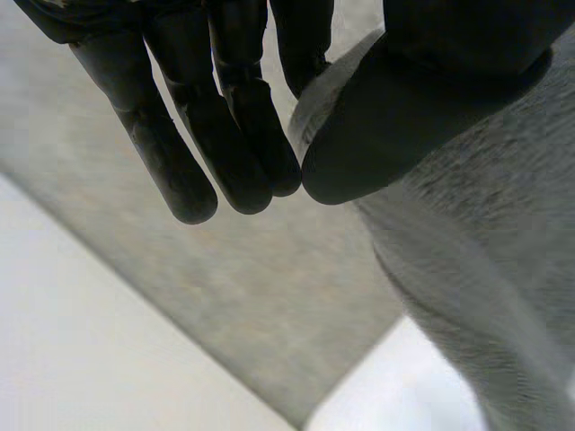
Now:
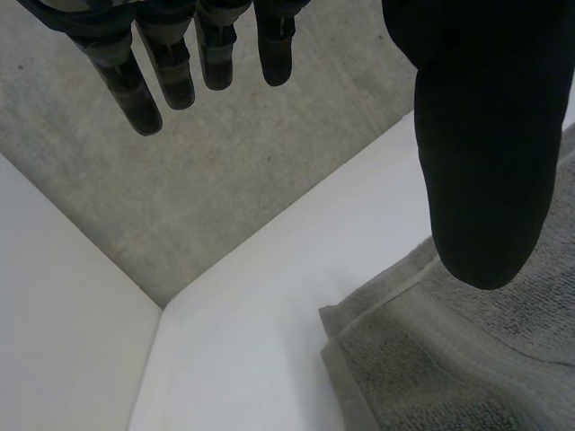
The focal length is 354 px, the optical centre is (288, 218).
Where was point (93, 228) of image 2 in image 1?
[232, 363]
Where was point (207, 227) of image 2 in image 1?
[331, 346]
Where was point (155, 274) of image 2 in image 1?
[290, 398]
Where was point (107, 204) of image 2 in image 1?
[242, 339]
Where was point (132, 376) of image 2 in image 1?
out of view
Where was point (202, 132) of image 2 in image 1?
[316, 261]
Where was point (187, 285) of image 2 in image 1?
[320, 405]
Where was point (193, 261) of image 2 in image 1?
[323, 380]
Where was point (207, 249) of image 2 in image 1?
[333, 366]
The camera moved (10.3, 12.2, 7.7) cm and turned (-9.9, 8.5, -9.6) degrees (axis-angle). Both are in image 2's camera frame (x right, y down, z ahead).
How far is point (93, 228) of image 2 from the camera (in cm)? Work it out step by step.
Match in image 1: (232, 363)
Lens distortion: small
Without the rotation = (232, 363) rotated by (9.9, -8.5, 9.6) degrees = (163, 285)
Shift in x = 163 − 93 = 70 px
Pixels from centre = 163 − 288 = -125 px
Depth = (focal length × move right − pixels from centre × move ahead) ÷ shift = (354 × 10.3 − (-125) × 7.7) ÷ 70 = (3646.2 − (-962.5)) ÷ 70 = 4608.7 ÷ 70 = 65.8 cm
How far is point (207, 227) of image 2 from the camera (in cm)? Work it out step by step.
Match in image 1: (331, 346)
Lens distortion: small
Without the rotation = (331, 346) rotated by (9.9, -8.5, 9.6) degrees = (262, 281)
Shift in x = 262 − 207 = 55 px
Pixels from centre = 262 − 288 = -26 px
Depth = (focal length × move right − pixels from centre × move ahead) ÷ shift = (354 × 10.3 − (-26) × 7.7) ÷ 55 = (3646.2 − (-200.2)) ÷ 55 = 3846.4 ÷ 55 = 69.9 cm
